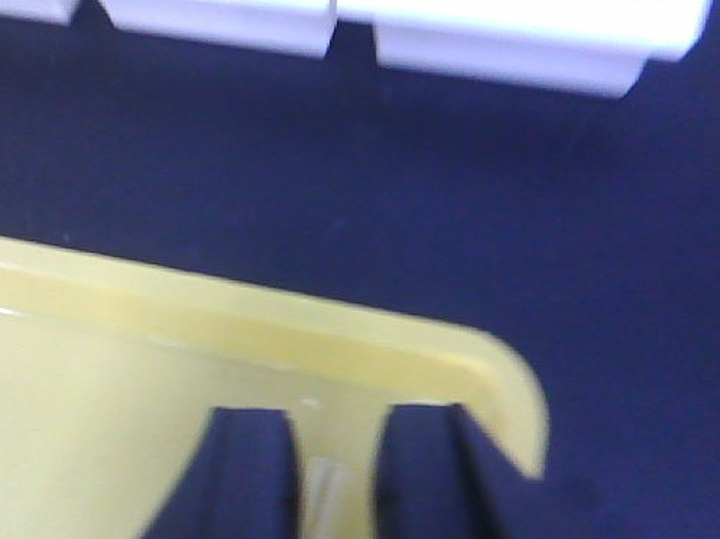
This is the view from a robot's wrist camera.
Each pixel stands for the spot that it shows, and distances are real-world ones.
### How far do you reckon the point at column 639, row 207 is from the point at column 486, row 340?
It's about 4.5 inches.

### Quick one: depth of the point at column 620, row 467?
The point at column 620, row 467 sits about 11.2 inches away.

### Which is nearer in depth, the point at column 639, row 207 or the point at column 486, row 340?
The point at column 486, row 340 is closer to the camera.

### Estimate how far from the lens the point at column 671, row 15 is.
It's roughly 11.8 inches from the lens.

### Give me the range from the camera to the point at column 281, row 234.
Around 13.6 inches.

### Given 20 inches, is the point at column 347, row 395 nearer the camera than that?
Yes

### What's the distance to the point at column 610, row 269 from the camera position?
Estimated at 12.8 inches.

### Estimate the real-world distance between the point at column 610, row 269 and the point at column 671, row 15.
About 4.3 inches.

